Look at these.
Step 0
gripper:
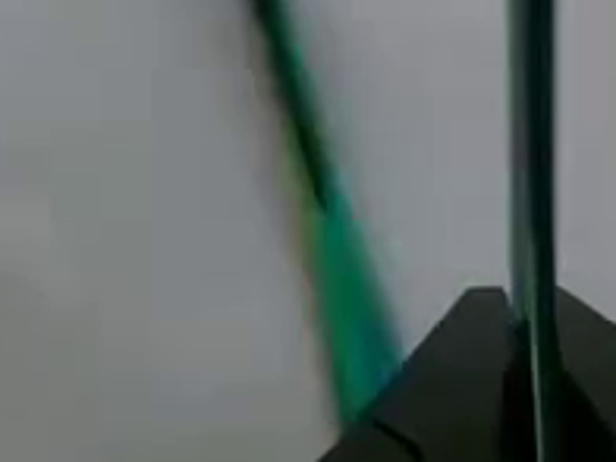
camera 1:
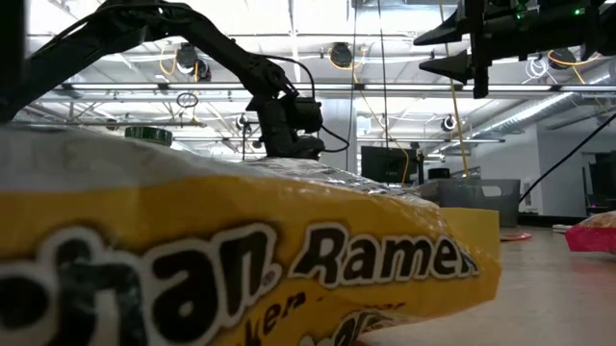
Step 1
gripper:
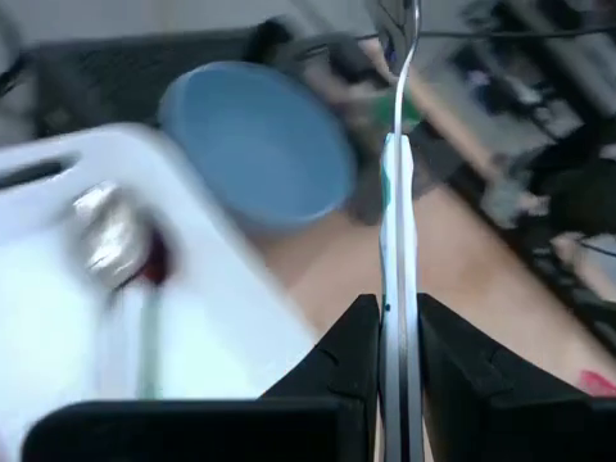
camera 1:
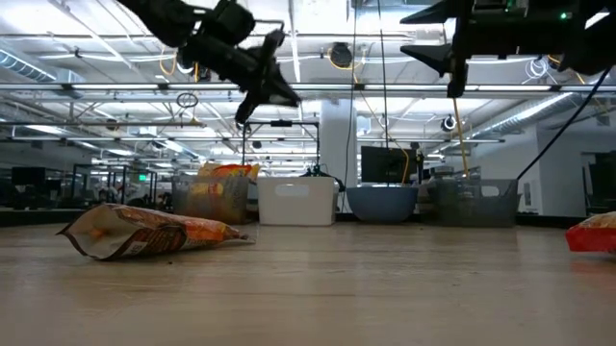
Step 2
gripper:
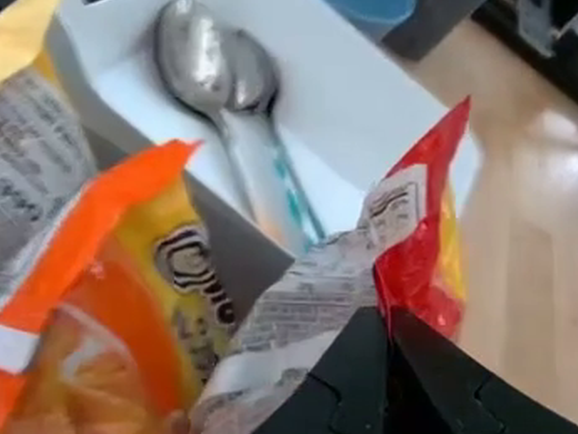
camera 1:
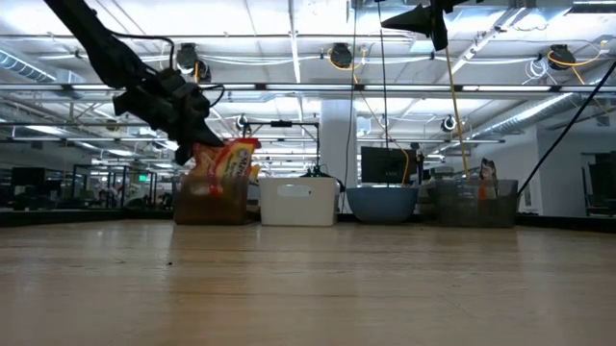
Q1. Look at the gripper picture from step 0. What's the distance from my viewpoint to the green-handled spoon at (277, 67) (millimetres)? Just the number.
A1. 129

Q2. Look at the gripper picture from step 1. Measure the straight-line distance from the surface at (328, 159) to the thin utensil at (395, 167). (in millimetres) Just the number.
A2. 262

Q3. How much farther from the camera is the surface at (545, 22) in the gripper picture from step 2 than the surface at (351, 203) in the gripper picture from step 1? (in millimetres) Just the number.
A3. 260

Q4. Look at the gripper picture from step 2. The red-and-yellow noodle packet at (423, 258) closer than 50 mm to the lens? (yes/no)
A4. no

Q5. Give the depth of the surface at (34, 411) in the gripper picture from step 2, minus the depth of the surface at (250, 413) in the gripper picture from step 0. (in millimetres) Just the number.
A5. -36

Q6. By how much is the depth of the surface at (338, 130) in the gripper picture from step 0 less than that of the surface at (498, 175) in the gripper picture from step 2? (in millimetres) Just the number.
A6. 324

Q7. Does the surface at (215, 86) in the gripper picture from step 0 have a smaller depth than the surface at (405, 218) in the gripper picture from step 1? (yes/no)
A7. no

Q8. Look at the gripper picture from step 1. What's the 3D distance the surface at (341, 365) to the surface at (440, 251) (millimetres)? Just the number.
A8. 442

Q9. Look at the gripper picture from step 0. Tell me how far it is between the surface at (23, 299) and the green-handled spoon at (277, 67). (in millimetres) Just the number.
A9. 43

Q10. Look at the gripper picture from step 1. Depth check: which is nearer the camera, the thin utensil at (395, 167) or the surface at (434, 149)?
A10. thin utensil at (395, 167)

